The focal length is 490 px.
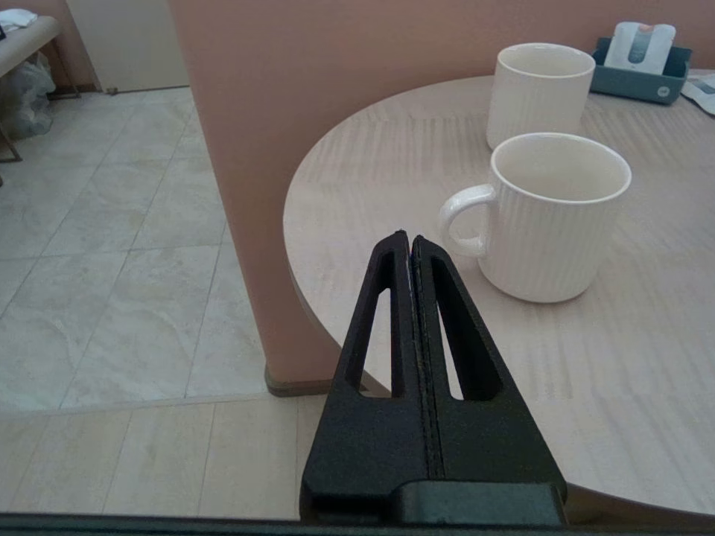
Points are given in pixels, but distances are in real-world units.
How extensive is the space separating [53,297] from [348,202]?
1171 millimetres

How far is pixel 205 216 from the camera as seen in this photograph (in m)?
1.545

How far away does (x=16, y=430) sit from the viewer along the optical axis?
3.389ft

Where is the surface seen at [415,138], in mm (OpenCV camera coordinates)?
(62, -144, 534)

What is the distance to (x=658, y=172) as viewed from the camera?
18.58 inches

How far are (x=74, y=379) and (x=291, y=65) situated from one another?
0.913 m

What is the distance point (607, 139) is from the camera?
52.0 centimetres

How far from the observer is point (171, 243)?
1429mm

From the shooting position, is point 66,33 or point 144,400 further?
point 66,33

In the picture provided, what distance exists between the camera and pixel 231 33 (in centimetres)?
59.3

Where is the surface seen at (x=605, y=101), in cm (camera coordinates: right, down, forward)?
(30.0, -20.3, 58.3)

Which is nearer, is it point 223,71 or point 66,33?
point 223,71

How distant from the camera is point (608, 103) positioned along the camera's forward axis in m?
0.579

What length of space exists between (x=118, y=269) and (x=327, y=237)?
44.69 inches

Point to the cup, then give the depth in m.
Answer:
(538, 93), 0.437 m

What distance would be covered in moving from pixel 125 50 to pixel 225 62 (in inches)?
78.13

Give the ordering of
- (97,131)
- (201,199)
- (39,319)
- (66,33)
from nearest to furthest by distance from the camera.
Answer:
(39,319), (201,199), (97,131), (66,33)

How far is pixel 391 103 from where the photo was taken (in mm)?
598
